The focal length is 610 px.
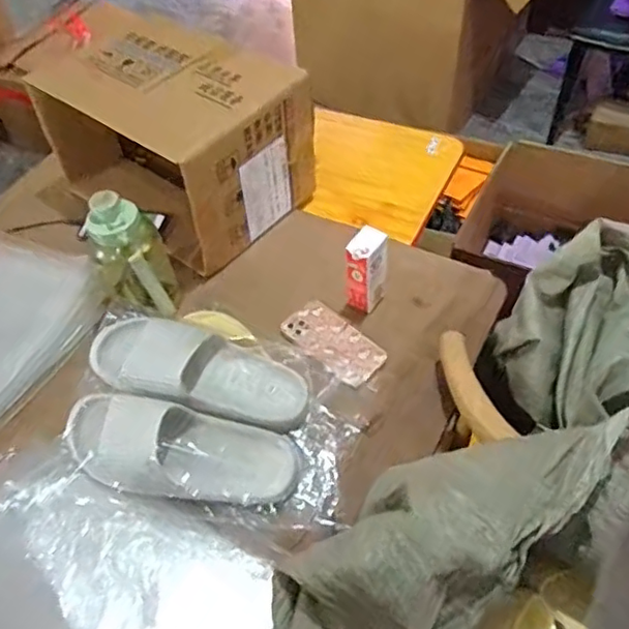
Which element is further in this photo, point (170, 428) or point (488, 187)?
point (488, 187)

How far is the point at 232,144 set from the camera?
2.902ft

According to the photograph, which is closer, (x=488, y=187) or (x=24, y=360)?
(x=24, y=360)

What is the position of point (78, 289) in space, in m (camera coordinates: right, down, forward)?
(-0.378, -0.041, 0.977)

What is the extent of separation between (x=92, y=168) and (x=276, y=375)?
62.0 centimetres

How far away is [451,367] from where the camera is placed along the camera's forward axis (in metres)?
0.809

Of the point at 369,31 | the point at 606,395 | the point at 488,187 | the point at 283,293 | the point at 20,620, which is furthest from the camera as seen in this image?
the point at 369,31

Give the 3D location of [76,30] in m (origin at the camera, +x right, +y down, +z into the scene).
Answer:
(-0.850, -1.012, 2.178)

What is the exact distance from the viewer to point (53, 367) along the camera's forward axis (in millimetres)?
898

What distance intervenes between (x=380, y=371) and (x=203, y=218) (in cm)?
35.3

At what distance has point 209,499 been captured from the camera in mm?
734

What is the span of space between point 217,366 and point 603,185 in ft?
3.228

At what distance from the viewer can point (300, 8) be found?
208.9 cm

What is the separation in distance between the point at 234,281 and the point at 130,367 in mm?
293

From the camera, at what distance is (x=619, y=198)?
1.332 metres

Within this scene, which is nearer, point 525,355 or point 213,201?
point 525,355

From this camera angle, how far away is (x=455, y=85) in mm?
2026

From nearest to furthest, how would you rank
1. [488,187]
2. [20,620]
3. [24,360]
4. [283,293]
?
[20,620]
[24,360]
[283,293]
[488,187]

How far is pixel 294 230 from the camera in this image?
3.444ft

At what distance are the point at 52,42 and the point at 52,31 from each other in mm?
42

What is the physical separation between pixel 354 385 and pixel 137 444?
29.8 cm

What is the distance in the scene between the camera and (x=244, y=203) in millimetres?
971

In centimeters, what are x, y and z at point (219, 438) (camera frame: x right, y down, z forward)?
(-11.6, 15.1, 74.9)
